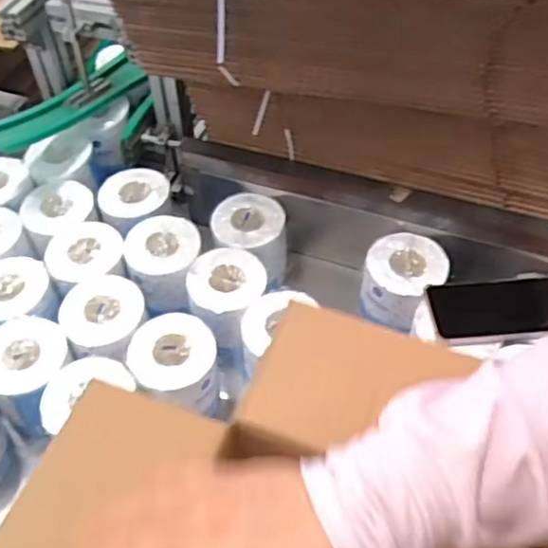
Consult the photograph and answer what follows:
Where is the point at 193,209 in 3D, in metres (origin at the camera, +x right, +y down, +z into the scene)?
(-0.119, -0.096, 0.938)

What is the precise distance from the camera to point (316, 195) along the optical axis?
2.653ft

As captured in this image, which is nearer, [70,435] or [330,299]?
[70,435]

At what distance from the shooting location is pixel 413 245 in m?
0.786

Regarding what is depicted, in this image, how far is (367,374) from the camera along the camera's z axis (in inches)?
16.61

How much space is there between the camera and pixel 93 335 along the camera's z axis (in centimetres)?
72.1

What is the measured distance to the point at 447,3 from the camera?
55.6 centimetres

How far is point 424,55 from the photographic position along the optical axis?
0.620 meters

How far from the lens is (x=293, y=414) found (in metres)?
0.412

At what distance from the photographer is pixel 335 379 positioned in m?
0.423

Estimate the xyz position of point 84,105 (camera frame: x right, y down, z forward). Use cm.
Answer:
(-26.9, -23.9, 88.8)

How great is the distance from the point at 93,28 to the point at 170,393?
49.4cm

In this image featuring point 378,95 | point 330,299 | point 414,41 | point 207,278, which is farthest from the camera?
point 330,299

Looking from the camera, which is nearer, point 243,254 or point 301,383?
point 301,383

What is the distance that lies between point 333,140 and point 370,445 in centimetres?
52.2

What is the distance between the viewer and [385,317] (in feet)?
2.563

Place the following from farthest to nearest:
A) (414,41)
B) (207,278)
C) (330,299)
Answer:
(330,299) > (207,278) > (414,41)

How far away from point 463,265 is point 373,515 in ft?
1.899

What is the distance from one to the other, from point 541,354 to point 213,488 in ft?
0.612

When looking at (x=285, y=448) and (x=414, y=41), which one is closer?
(x=285, y=448)

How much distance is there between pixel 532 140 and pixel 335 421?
1.393 ft

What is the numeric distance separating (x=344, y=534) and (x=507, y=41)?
47.1 cm

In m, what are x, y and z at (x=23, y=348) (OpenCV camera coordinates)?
(-0.277, 0.082, 0.704)
